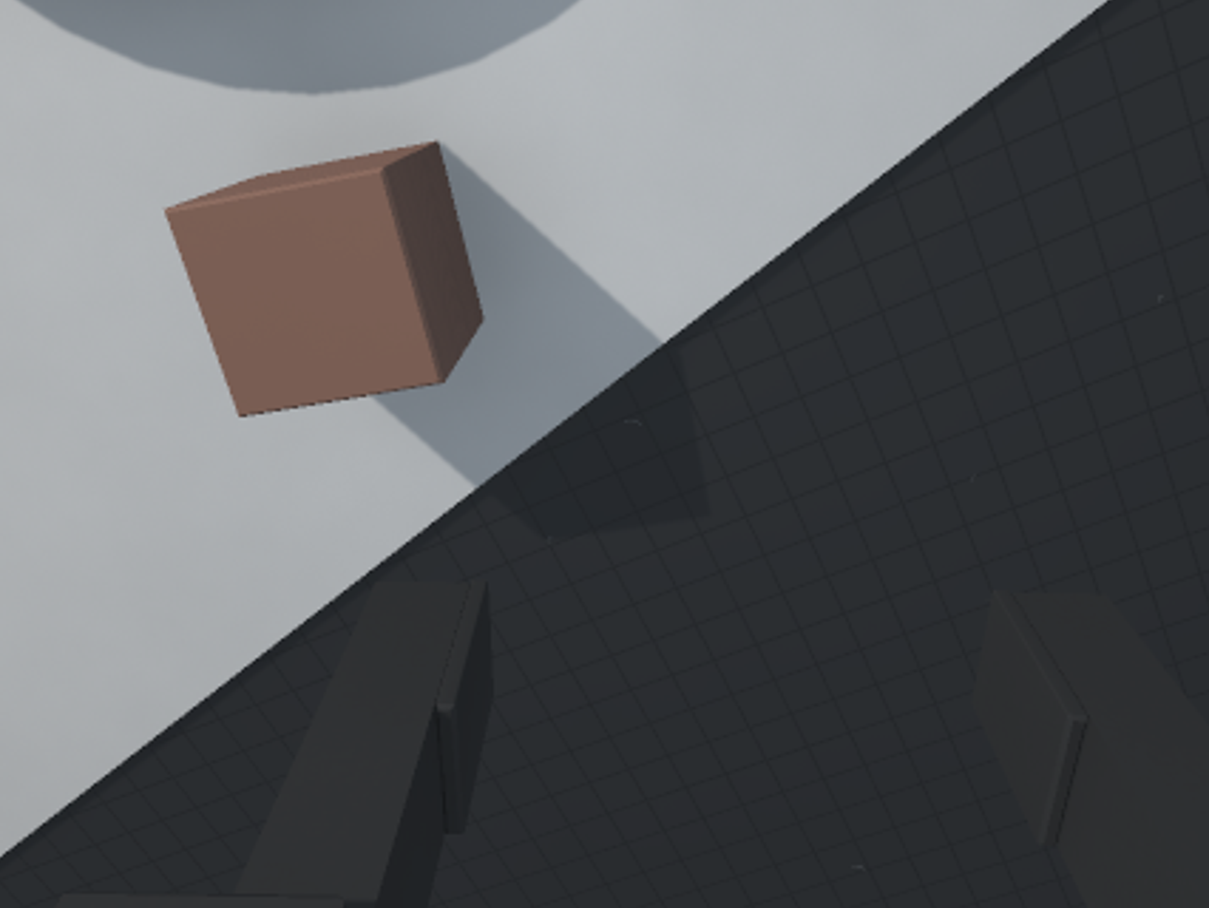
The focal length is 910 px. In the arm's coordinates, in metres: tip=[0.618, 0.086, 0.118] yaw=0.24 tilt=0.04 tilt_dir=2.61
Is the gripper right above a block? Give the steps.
Block: at (330, 279)
Where the gripper would land: (702, 344)
Gap right in the image ≈ -0.079 m
Gap up in the image ≈ 0.029 m
Image right, in the arm's axes = (cos(yaw), sin(yaw)) = (cos(0.24), sin(0.24)) = (0.971, 0.238)
Image up, in the arm's axes = (-sin(yaw), cos(yaw)) = (-0.238, 0.971)
Move = gap right × image right + gap up × image up = -0.079 × (0.971, 0.238) + 0.029 × (-0.238, 0.971) = (-0.084, 0.009) m
Target = tip + move = (0.618, 0.086) + (-0.084, 0.009) = (0.534, 0.095) m
Length of the move = √((-0.084)² + 0.009²) = 0.084 m
Lined up (within 0.02 m)? 0.084 ≥ 0.02, so no
